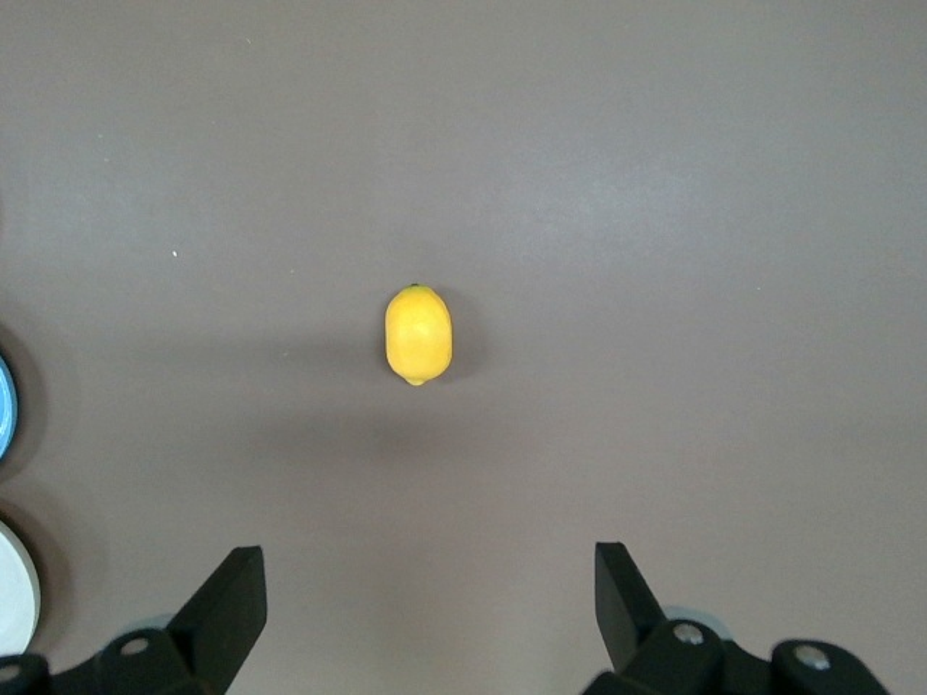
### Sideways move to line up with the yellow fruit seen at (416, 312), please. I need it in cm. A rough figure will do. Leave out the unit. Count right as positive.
-3

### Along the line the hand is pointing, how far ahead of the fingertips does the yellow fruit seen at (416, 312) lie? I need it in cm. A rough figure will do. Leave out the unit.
33

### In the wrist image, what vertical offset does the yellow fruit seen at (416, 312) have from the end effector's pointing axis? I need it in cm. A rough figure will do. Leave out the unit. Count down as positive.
-5

